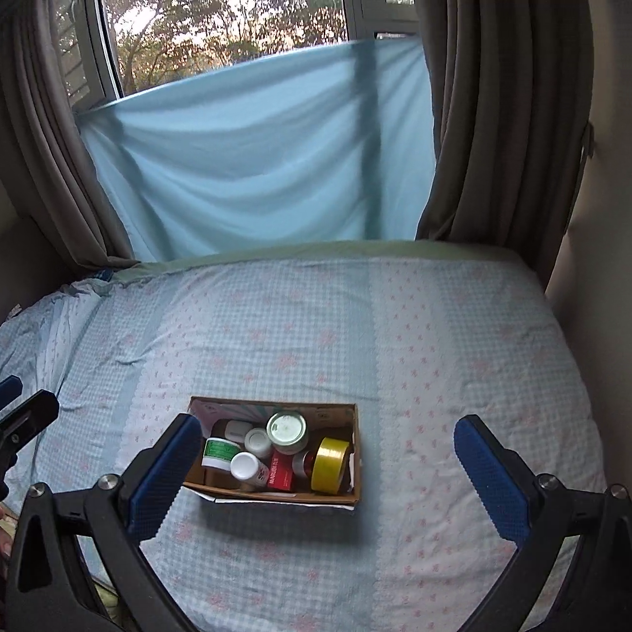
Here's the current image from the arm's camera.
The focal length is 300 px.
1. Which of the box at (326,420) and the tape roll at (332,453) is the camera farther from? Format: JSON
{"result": "box"}
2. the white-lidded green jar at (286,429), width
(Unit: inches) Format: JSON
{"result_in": 2.7}
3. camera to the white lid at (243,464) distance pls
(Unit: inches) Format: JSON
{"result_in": 16.9}
